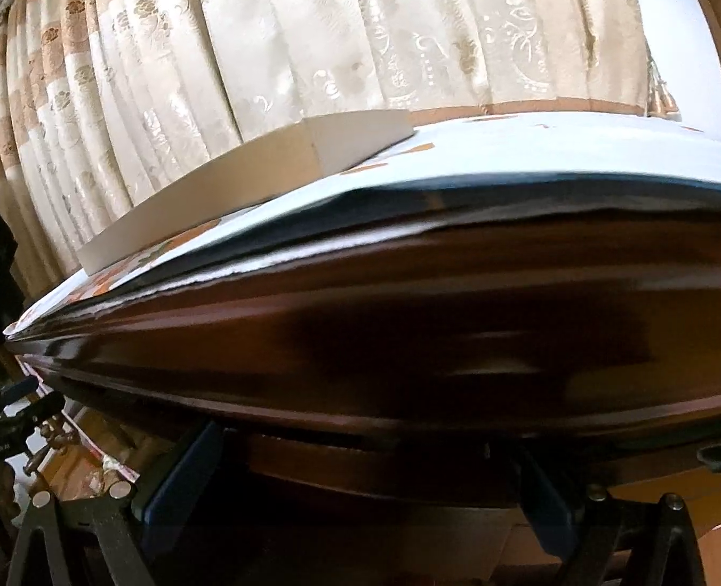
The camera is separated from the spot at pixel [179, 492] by 2.8 in.
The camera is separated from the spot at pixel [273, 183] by 6.6 in.
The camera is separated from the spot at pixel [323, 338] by 2.9 in.
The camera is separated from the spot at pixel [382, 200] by 2.5 in.
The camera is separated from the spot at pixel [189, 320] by 3.5 in.
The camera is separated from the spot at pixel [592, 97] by 16.3 in.
